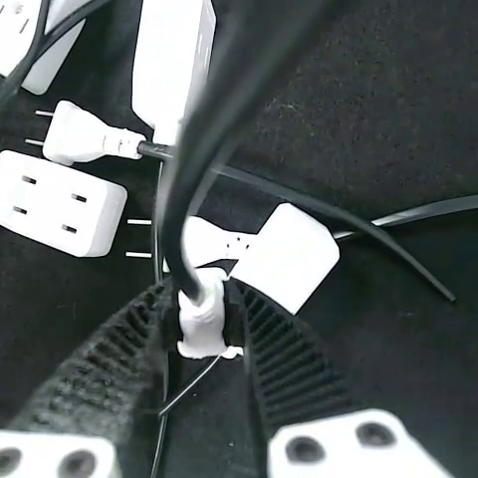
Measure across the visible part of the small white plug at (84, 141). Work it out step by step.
Physical span ≈ 1.9 cm
Edge pixels: (76, 161), (96, 117)
Span in pixels = √((96 - 76)² + (161 - 117)²) = 48 px
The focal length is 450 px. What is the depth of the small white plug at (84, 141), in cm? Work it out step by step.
Distance from the camera = focal length × physical span / span in pixels = 450 × 1.9 / 48 = 17.8 cm
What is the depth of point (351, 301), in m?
0.166
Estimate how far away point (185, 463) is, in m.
0.173
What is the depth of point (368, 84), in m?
0.171
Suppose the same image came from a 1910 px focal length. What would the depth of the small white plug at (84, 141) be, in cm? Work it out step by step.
Distance from the camera = focal length × physical span / span in pixels = 1910 × 1.9 / 48 = 75.6 cm
